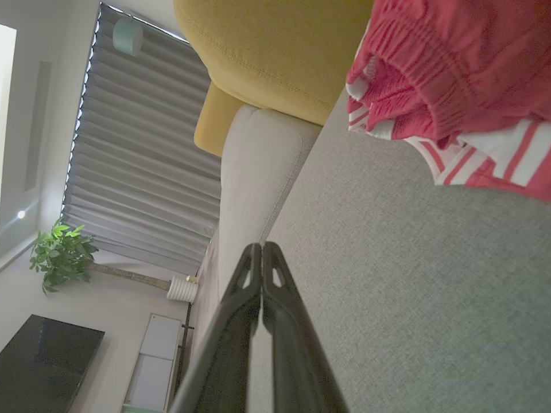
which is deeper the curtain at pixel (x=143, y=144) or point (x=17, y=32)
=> curtain at pixel (x=143, y=144)
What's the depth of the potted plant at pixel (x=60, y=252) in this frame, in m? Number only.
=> 3.039
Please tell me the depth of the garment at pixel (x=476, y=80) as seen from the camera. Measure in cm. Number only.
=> 12.0
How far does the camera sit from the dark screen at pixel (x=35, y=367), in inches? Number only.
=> 83.7
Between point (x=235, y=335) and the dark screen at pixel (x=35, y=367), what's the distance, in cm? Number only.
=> 319.1
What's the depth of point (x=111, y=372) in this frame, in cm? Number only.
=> 244.5
